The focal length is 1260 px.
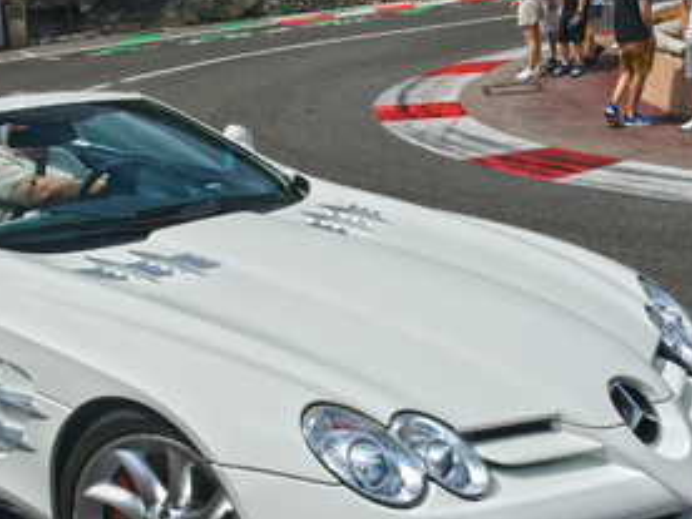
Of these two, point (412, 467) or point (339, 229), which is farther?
point (339, 229)

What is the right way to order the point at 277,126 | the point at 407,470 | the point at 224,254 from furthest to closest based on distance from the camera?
the point at 277,126
the point at 224,254
the point at 407,470

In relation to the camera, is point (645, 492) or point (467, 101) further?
point (467, 101)

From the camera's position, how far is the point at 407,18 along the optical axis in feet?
92.7

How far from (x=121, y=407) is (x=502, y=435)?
1040mm

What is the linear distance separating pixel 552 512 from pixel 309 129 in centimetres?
1165

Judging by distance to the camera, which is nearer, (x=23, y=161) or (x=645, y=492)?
(x=645, y=492)

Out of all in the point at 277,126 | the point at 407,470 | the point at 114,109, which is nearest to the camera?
the point at 407,470

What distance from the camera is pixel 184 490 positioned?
3.31 metres

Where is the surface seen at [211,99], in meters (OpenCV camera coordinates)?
(-1.88, -2.23, 17.58)

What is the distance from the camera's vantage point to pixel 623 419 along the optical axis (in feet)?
11.5

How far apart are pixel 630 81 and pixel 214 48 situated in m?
12.0

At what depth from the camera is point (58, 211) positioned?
4449 mm

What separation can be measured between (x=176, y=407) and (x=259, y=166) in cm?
215

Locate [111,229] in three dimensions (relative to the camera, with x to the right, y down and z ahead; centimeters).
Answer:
(-83, -11, 439)

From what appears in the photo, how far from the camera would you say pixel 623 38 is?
44.3 ft

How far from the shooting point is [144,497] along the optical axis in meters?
3.39

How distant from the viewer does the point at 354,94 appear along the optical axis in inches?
684

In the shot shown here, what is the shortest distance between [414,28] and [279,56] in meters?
4.44

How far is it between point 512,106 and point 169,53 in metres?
10.2

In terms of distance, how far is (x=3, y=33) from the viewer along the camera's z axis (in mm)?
29279

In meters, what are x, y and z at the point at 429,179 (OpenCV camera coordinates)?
(0.74, -0.71, 11.39)

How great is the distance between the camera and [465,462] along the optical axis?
317 centimetres
